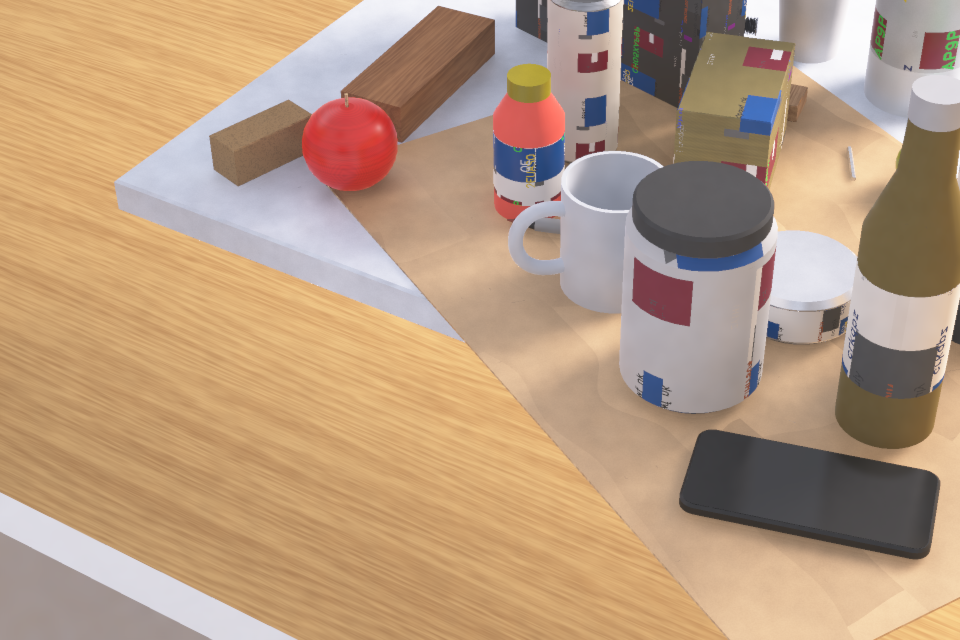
The jar at 697,286 or the box at 736,104, which one's closer?
jar
Looking at this photo, is the bottle at 527,142 or the phone at 812,493 farther from where the picture was taken?
bottle
What's the distance to the point at 158,366 from the camera position in metres? Just the number.
2.06
how far between the box at 736,104 and the phone at 812,493
Use metres. Just the number.
0.32
How far is it from the bottle at 527,142 over to the point at 242,62 in metres? Just the number.
1.50
Is the point at 242,62 at less than 1 m from the camera?
No
